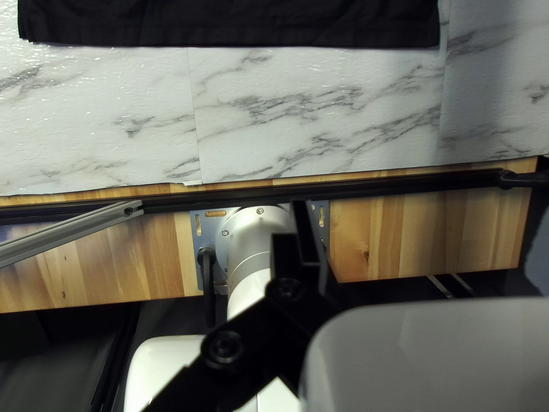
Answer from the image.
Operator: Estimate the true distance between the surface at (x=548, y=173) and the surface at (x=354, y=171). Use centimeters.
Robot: around 24.4 centimetres
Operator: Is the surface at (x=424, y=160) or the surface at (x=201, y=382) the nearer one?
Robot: the surface at (x=201, y=382)
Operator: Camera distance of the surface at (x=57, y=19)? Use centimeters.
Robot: around 44.1 centimetres
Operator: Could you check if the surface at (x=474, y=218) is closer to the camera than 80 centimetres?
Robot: yes
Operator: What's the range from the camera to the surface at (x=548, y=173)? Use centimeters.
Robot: around 55.0 centimetres
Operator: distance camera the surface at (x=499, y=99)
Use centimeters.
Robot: around 53.8 centimetres
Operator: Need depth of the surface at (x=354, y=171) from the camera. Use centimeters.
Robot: around 55.0 centimetres
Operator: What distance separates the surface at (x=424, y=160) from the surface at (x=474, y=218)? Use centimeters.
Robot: around 12.0 centimetres
